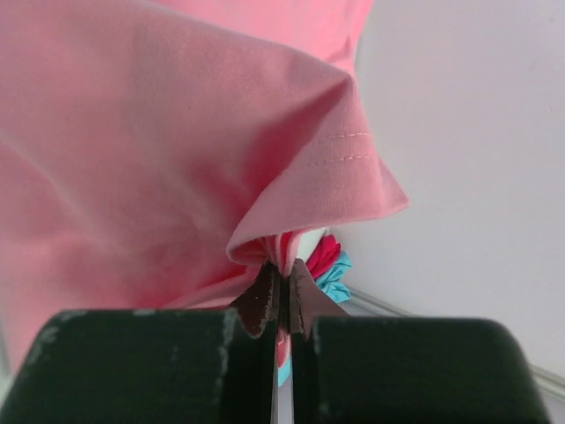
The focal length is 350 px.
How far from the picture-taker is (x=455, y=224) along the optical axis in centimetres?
58.8

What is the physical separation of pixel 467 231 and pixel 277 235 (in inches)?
21.01

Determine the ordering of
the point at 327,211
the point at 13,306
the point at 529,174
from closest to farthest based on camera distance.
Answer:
1. the point at 327,211
2. the point at 13,306
3. the point at 529,174

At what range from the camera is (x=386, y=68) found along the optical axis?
0.507 metres

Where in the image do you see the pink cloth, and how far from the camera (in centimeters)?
(204, 150), 19.4 centimeters

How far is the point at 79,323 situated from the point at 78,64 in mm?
174

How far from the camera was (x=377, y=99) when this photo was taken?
1.762 ft

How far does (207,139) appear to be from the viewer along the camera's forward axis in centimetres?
19.1

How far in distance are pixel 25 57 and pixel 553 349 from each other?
83.2cm

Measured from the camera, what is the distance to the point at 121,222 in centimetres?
21.0

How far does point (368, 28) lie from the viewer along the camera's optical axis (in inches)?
19.23

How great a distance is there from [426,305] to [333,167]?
661 mm

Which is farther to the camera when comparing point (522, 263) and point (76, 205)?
point (522, 263)

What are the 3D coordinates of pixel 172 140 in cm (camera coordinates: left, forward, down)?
(6.4, 19.2, -4.1)

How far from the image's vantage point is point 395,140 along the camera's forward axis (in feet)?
1.832

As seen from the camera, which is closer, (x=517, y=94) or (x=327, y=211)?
(x=327, y=211)

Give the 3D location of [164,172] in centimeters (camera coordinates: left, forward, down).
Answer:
(7.1, 20.1, -2.4)

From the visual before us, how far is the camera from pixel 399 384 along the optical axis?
0.036 m
